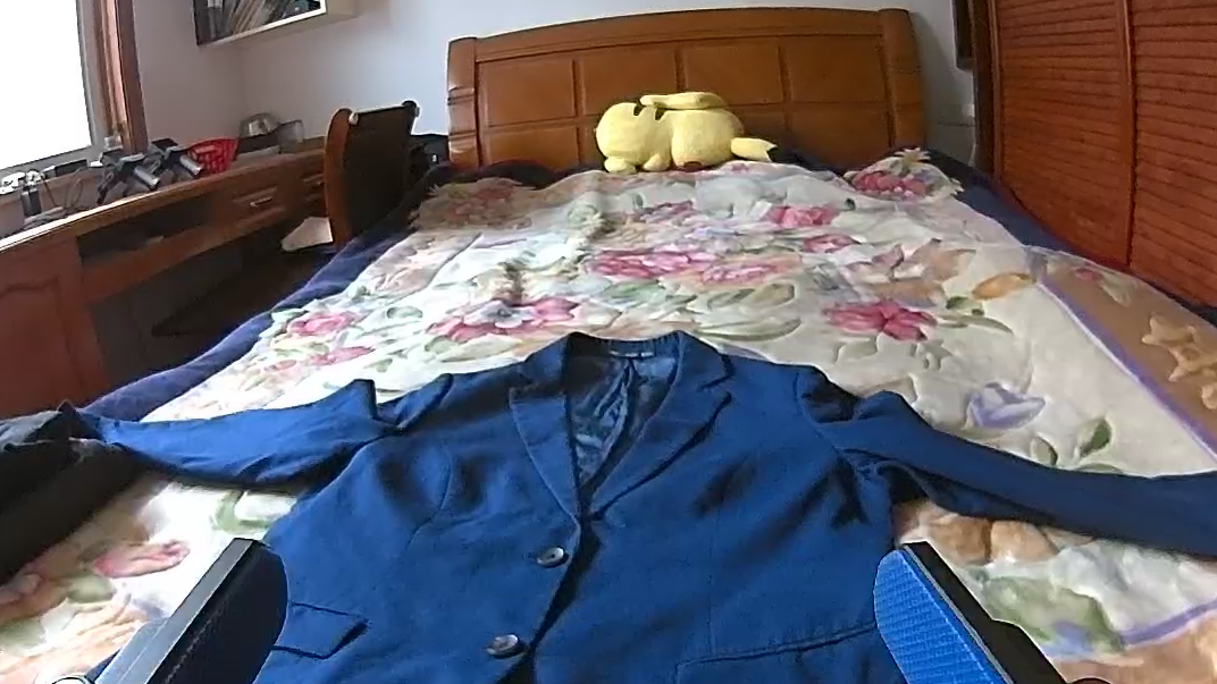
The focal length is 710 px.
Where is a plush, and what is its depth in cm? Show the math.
Location: (671, 129)
Opposite edges: (596, 137), (741, 125)
Span in pixels = sqrt((741 - 596)^2 + (137 - 125)^2) = 145 px
Physical span: about 36.5 cm
Distance from the camera = focal length * physical span / span in pixels = 710 * 36.5 / 145 = 178.7 cm
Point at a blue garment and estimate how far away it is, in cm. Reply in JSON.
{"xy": [582, 683], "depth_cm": 32.4}
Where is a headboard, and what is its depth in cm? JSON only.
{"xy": [828, 84], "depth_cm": 178.2}
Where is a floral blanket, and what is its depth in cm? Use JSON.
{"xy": [872, 278], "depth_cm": 94.1}
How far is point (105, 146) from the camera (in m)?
1.632
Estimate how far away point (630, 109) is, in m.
1.708
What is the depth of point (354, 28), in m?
2.052
